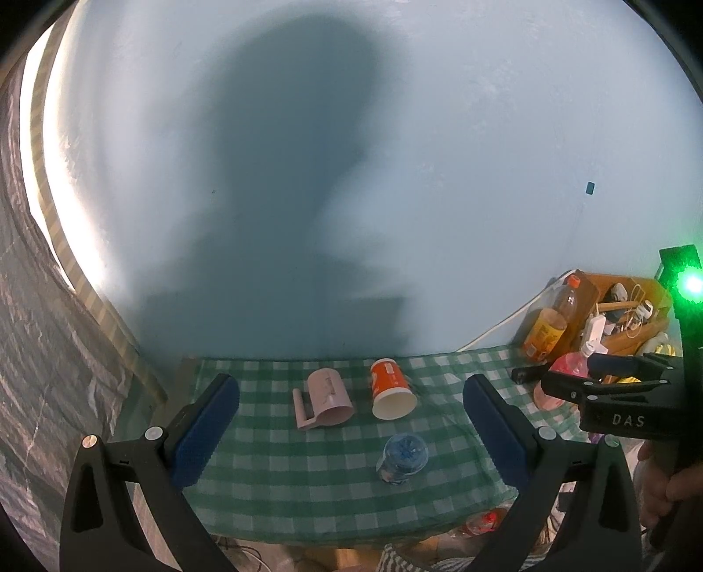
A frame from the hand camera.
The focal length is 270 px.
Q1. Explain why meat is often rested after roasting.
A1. Resting lets the juices settle back through the meat, so it stays moister when sliced.

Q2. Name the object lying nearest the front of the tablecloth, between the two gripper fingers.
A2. A clear bluish plastic cup

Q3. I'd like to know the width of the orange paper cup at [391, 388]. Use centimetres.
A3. Probably around 7.4 cm.

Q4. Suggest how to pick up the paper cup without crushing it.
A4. Grip its sides gently

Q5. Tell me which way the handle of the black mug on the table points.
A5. There is no black mug on the table; the mug there is pink, and its handle points to the left.

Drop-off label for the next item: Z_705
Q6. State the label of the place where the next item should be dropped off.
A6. The next item should be dropped off at Z_705.

